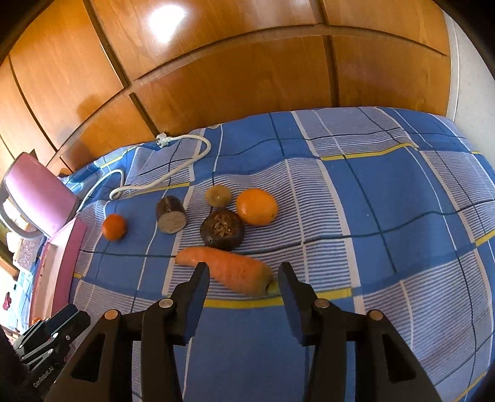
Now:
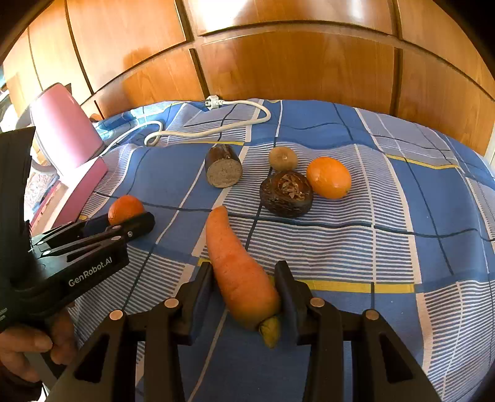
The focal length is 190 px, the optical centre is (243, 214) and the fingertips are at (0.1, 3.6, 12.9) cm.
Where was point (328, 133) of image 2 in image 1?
[262, 152]
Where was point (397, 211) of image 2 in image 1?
[330, 217]
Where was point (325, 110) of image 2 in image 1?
[261, 125]
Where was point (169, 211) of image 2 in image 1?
[139, 259]
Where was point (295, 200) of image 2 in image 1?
[225, 237]
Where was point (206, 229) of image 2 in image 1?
[170, 270]
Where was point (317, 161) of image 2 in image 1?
[243, 194]
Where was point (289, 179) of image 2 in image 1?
[220, 219]
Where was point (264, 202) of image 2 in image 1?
[205, 242]
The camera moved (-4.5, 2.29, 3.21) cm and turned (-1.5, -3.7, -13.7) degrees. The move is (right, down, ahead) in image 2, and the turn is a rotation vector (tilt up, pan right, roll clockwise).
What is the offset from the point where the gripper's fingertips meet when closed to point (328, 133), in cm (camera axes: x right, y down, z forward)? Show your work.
Match in image 1: (262, 152)
Lens distortion: too large to triangulate
Depth ≈ 19.9 cm
Right of the camera ≈ 10.3 cm
Down from the camera ≈ -10.0 cm
From the fingertips = (right, down, depth) - fingertips = (10.3, -10.0, 19.9) - (0.1, 3.6, 12.9) = (10.2, -13.6, 7.0) cm
Between the fingers? no
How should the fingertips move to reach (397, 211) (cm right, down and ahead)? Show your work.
Match in image 1: (330, 217)
Lens distortion: too large to triangulate
Depth ≈ 12.2 cm
Right of the camera ≈ 13.0 cm
Down from the camera ≈ -0.3 cm
From the fingertips = (right, down, depth) - fingertips = (13.0, -0.3, 12.2) - (0.1, 3.6, 12.9) = (12.9, -3.9, -0.7) cm
Between the fingers? no
